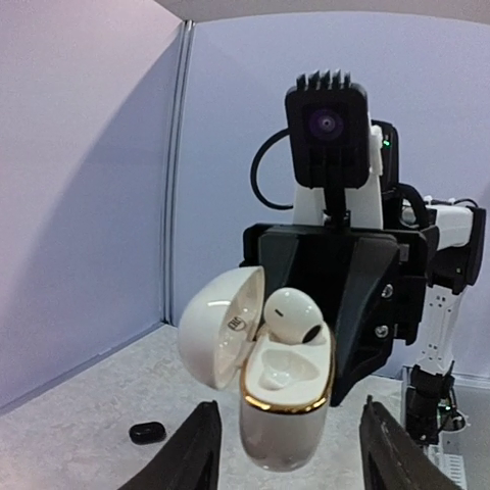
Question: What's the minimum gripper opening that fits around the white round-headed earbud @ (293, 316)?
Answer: Approx. 0.7 inches.

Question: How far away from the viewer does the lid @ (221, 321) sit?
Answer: Approx. 3.2 inches.

